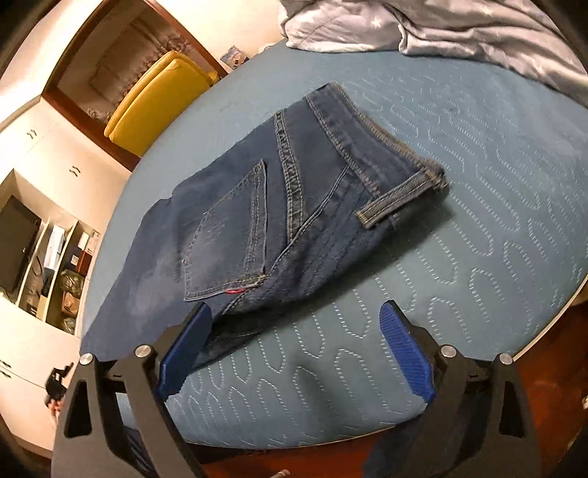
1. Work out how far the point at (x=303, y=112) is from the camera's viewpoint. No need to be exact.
20 cm
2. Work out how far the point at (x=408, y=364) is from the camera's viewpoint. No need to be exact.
7 cm
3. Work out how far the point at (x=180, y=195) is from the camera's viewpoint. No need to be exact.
27 cm
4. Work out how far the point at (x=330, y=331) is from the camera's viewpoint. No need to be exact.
15 cm
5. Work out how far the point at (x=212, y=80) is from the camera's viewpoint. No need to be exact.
133 cm
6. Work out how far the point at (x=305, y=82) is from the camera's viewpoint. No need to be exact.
37 cm
